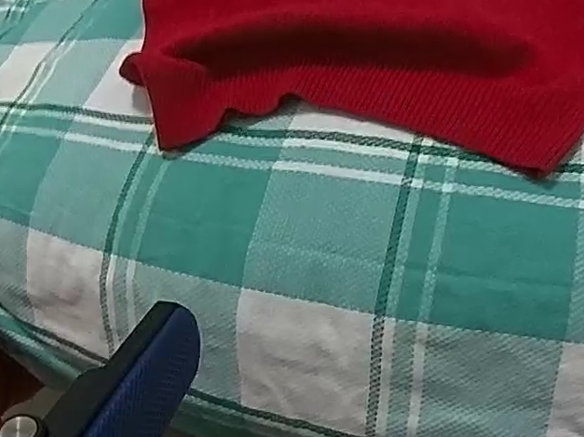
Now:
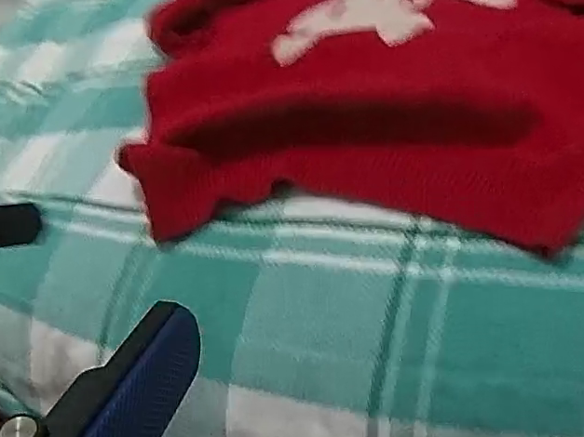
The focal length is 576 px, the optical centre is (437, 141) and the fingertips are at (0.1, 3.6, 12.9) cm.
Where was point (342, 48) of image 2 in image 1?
out of view
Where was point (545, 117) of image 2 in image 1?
[537, 54]
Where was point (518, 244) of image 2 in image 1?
[511, 166]
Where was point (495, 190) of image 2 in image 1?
[491, 117]
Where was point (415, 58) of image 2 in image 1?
out of view
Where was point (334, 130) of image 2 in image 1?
[339, 51]
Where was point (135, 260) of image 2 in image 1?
[140, 168]
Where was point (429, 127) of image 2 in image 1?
[431, 54]
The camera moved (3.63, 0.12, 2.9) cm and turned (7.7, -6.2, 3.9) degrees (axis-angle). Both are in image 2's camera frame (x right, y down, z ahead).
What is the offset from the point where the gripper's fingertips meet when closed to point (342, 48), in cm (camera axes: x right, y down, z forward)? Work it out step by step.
In image 1: out of view, so can't triangulate
Depth ~ 37.2 cm
Right of the camera ~ -6.3 cm
Down from the camera ~ -6.1 cm
Offset = (right, down, depth) - fingertips = (-6.3, -6.1, 37.2) - (0.1, 3.6, 12.9) = (-6.4, -9.7, 24.3) cm
If I closed now, would that point be between the fingertips? no
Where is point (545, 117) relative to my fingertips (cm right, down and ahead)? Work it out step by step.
In image 1: (537, 54)
Lens distortion: small
Corrected for the turn = (537, 54) rotated by (-7.7, 6.2, -3.9) degrees = (597, 122)
Disparity in x = 597 - 545 = 52 px
Pixels from centre = 597 - 437 = 160 px
Depth = (focal length * move right - pixels from centre * move ahead) / disparity = (576 * 3.63 - 160 * 2.9) / 52 = (2090.88 - 464) / 52 = 1626.88 / 52 = 31.3 cm
Right of the camera = (x - centre x) * depth / focal length = (545 - 437) * 31.3 / 576 = 5.9 cm
Down from the camera = (y - centre y) * depth / focal length = (117 - 141) * 31.3 / 576 = -1.3 cm
Offset = (right, down, depth) - fingertips = (5.9, -1.3, 31.3) - (0.1, 3.6, 12.9) = (5.8, -4.9, 18.4) cm
If I closed now, would that point be between the fingertips? no
